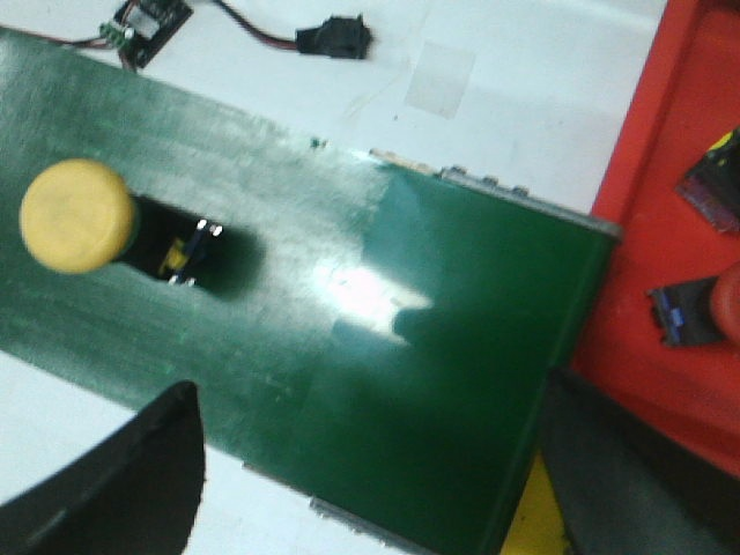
I want to know how far the red button at pixel (725, 303) is from the camera. In centimetres, please. Answer in a sentence.
Answer: The camera is 21.9 cm from the red button at pixel (725, 303).
How far laterally do the gripper fingers have to travel to be aligned with the red tray at pixel (671, 197)? In centimetres, please. Tell me briefly.
Answer: 15.3 cm right.
Does the red button at pixel (725, 303) lie on the left-hand or right-hand side of the gripper? Tell me briefly.
Answer: Hmm, right.
How far ahead of your fingertips is the red tray at pixel (671, 197), counting only the way the gripper faces? In centimetres, please. Tell me briefly.
Answer: Close to 19.3 cm.
